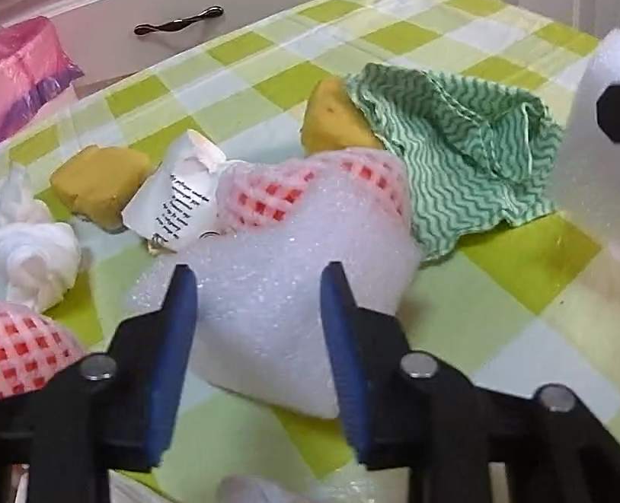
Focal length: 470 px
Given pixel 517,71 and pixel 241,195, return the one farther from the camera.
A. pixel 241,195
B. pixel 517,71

B.

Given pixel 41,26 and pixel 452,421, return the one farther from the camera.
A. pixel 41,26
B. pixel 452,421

A.

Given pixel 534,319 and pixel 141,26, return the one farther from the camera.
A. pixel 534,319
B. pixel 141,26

B.

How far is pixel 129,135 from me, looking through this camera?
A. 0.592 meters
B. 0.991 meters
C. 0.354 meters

C.

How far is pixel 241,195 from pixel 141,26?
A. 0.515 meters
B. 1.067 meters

A.

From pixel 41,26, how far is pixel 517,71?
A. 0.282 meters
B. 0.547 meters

B.

